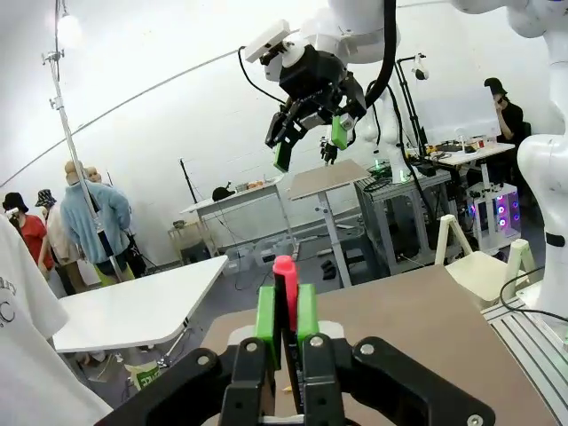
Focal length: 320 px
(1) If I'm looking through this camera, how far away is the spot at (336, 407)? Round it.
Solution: 3 inches.
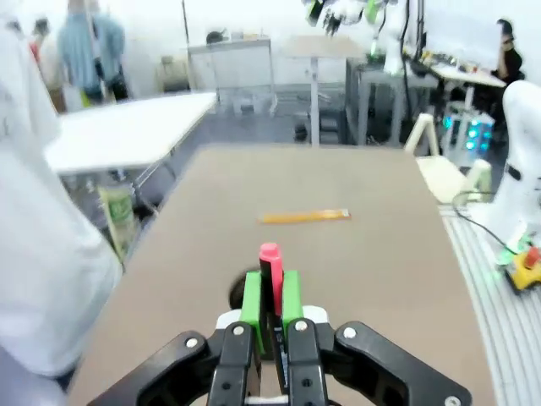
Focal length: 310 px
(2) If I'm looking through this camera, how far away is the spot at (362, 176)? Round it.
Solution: 27 inches.
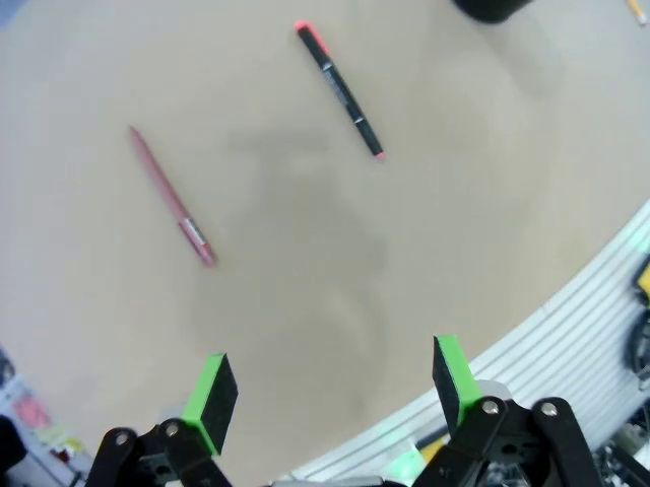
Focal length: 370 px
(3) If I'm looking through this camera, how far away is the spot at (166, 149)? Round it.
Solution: 11 inches.
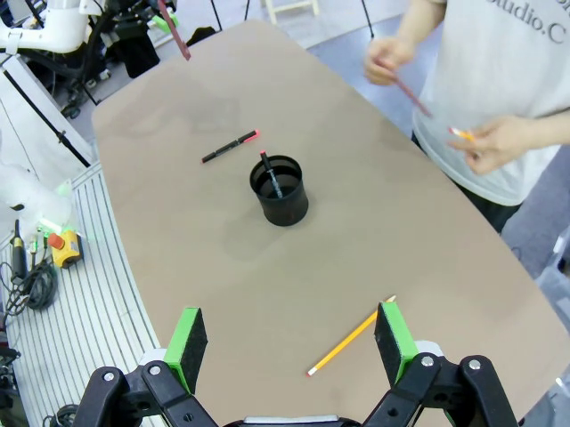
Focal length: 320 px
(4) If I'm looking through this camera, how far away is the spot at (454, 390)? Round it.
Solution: 3 inches.
